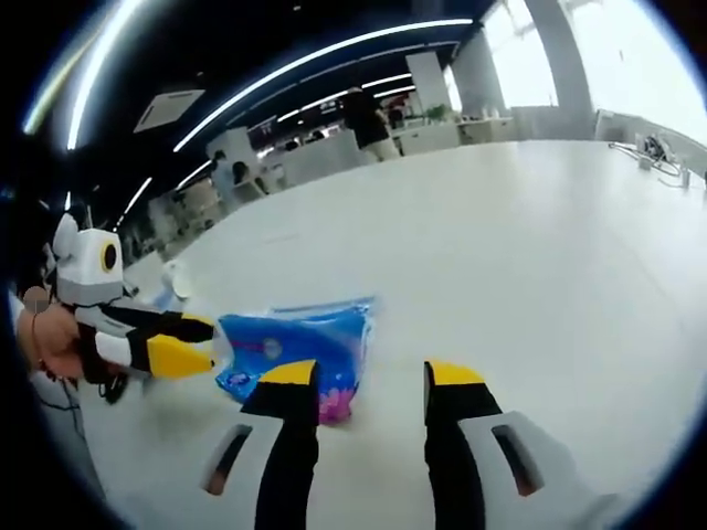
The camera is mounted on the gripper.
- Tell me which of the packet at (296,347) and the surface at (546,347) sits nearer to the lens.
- The surface at (546,347)
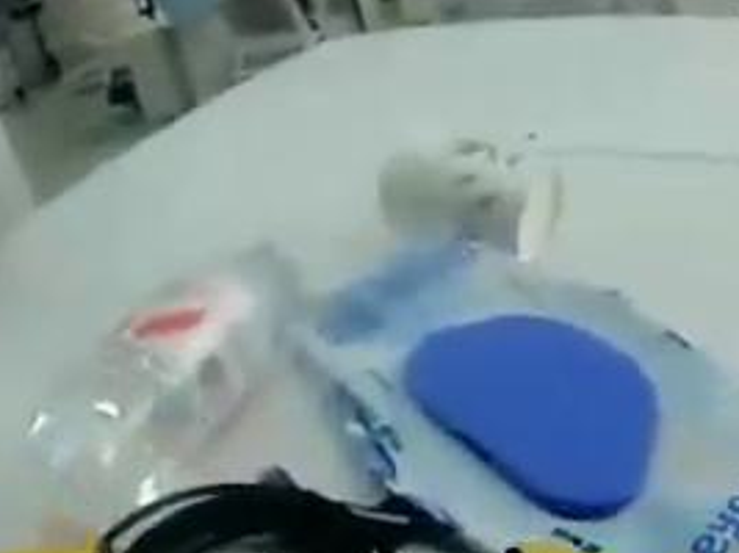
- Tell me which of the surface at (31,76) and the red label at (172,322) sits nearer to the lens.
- The red label at (172,322)
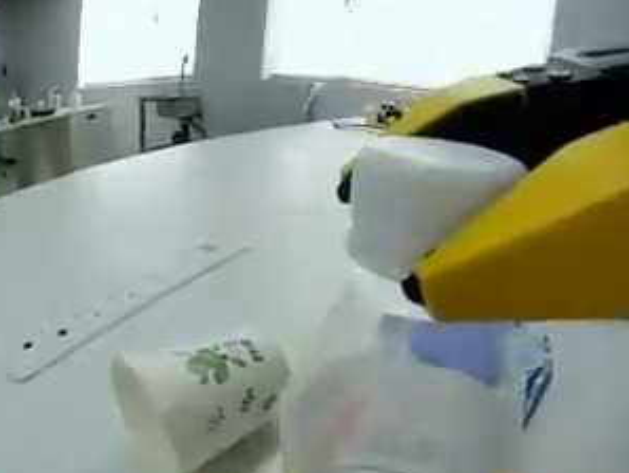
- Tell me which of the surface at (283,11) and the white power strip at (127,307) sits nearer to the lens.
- The white power strip at (127,307)
